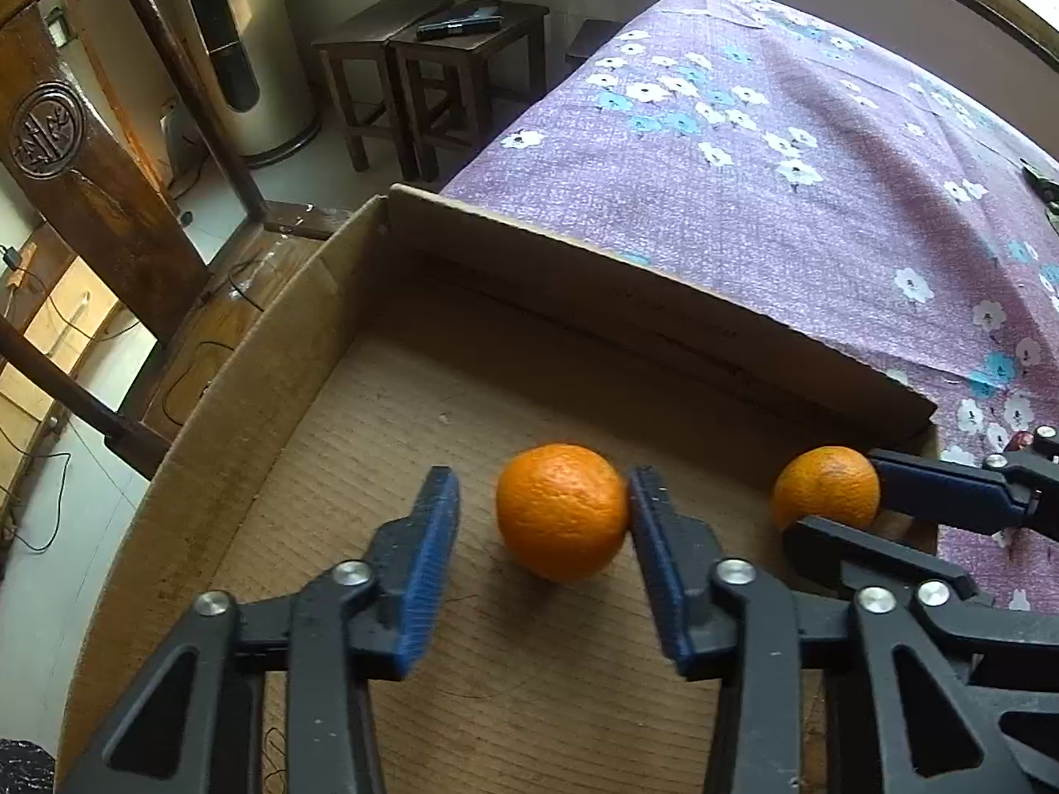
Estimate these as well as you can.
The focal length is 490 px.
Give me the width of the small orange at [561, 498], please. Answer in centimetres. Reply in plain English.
The small orange at [561, 498] has a width of 3.1 cm.
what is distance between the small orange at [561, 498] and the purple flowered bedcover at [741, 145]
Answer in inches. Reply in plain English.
The vector from the small orange at [561, 498] to the purple flowered bedcover at [741, 145] has a length of 9.3 in.
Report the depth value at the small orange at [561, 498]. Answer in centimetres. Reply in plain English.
The small orange at [561, 498] sits 10.6 cm from the camera.
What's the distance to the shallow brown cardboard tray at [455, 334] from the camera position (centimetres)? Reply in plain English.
Looking through the camera, the shallow brown cardboard tray at [455, 334] is about 16.5 cm away.
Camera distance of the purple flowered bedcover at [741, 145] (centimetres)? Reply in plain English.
The distance from the camera to the purple flowered bedcover at [741, 145] is 24.8 cm.
